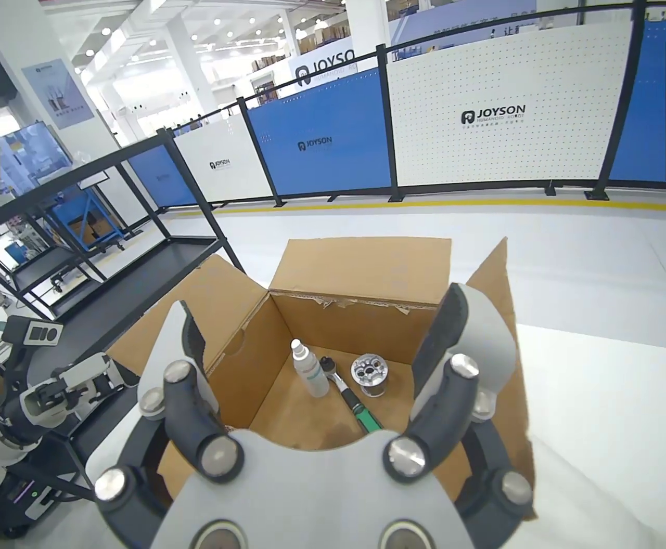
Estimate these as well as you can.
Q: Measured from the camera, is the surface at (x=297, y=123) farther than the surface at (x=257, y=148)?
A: No
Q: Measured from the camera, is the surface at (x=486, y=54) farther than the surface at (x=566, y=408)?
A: Yes
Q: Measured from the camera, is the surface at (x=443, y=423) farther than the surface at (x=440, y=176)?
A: No
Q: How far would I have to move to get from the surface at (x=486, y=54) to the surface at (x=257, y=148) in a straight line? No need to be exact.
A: 2.1 m
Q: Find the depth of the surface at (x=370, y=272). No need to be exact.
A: 0.4 m
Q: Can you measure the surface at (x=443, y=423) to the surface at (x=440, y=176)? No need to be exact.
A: 2.4 m
